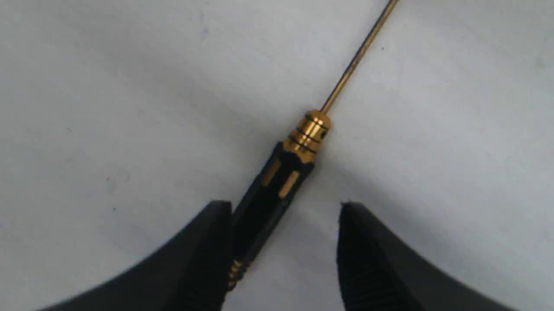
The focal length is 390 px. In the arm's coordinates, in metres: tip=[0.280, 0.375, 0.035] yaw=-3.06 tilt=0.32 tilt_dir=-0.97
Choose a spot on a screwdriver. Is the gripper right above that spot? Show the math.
Screwdriver: at (277, 190)
Spot straight below the gripper: (302, 193)
Gap right in the image ~ -0.010 m
Gap up in the image ~ 0.004 m
Image right, in the arm's axes = (cos(yaw), sin(yaw)) = (cos(-3.06), sin(-3.06)) = (-0.997, -0.082)
Image up, in the arm's axes = (-sin(yaw), cos(yaw)) = (0.082, -0.997)
Move = gap right * image right + gap up * image up = -0.010 * (-0.997, -0.082) + 0.004 * (0.082, -0.997) = (0.010, -0.003) m
Target = tip + move = (0.280, 0.375) + (0.010, -0.003) = (0.290, 0.372) m
Distance to move = sqrt(0.010**2 + (-0.003)**2) = 0.010 m
Lined up (within 0.02 m)? 0.010 < 0.02, so yes
